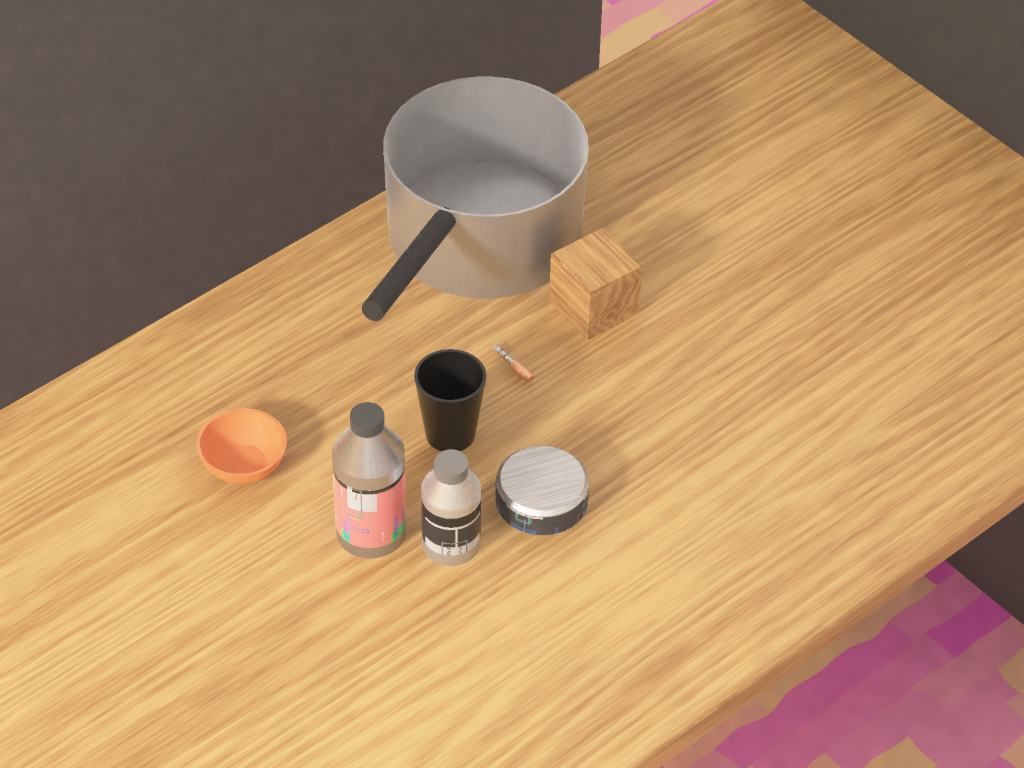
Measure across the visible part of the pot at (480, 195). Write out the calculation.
Actual size ~ 23.0 cm
Opposite edges: (468, 297), (496, 77)
Apparent size = sqrt((496 - 468)**2 + (297 - 77)**2) = 222 px
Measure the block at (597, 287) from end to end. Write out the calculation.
Actual size ~ 9.0 cm
Opposite edges: (574, 242), (616, 324)
Apparent size = sqrt((616 - 574)**2 + (324 - 242)**2) = 92 px
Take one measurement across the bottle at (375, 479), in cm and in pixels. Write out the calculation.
Actual size ~ 6.2 cm
Opposite edges: (333, 480), (404, 479)
Apparent size = sqrt((404 - 333)**2 + (480 - 479)**2) = 71 px
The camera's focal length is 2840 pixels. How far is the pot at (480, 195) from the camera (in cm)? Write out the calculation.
Distance from the camera = focal length * actual size / apparent size = 2840 * 23.0 / 222 = 294.2 cm
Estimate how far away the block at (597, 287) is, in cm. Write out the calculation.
Distance from the camera = focal length * actual size / apparent size = 2840 * 9.0 / 92 = 277.8 cm
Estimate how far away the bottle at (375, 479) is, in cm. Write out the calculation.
Distance from the camera = focal length * actual size / apparent size = 2840 * 6.2 / 71 = 248.0 cm
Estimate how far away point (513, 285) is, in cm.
277.3
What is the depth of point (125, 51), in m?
2.92
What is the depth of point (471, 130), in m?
2.87
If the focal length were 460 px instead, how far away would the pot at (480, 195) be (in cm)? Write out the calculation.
Distance from the camera = focal length * actual size / apparent size = 460 * 23.0 / 222 = 47.7 cm
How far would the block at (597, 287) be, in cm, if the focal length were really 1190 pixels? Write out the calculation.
Distance from the camera = focal length * actual size / apparent size = 1190 * 9.0 / 92 = 116.4 cm
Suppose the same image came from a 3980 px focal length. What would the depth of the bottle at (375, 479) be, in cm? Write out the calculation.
Distance from the camera = focal length * actual size / apparent size = 3980 * 6.2 / 71 = 347.5 cm
